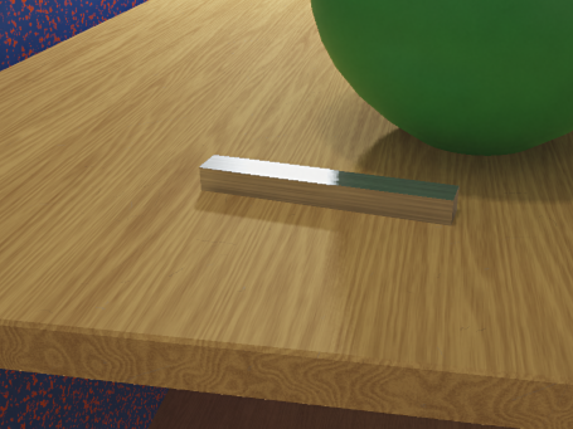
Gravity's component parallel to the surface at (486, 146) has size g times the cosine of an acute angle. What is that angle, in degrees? roughly 53°
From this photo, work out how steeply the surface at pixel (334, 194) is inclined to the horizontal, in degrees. roughly 90°
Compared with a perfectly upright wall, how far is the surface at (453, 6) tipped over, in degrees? roughly 1°
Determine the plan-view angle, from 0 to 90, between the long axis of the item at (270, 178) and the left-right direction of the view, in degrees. roughly 21°
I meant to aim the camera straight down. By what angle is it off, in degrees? roughly 63°
